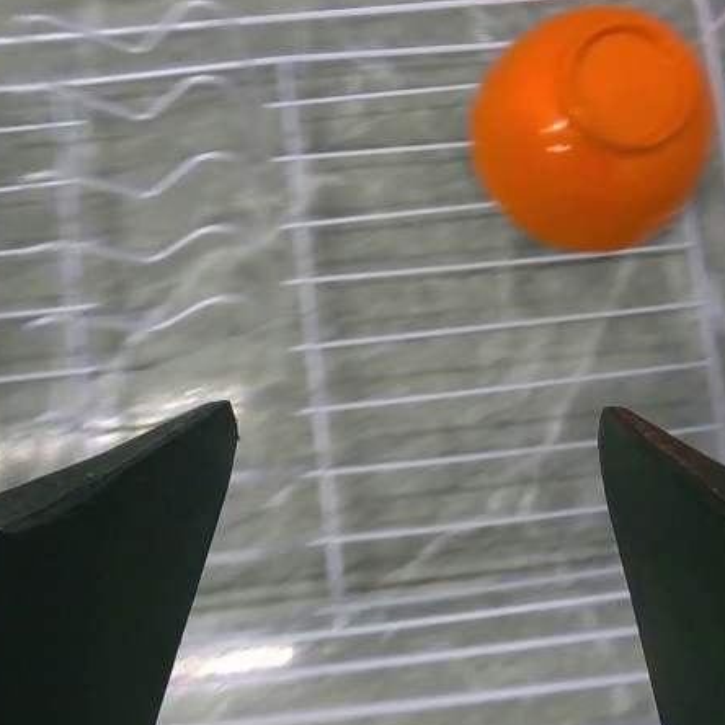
narrower than 0.07 metres, the glossy orange ceramic bowl?
No.
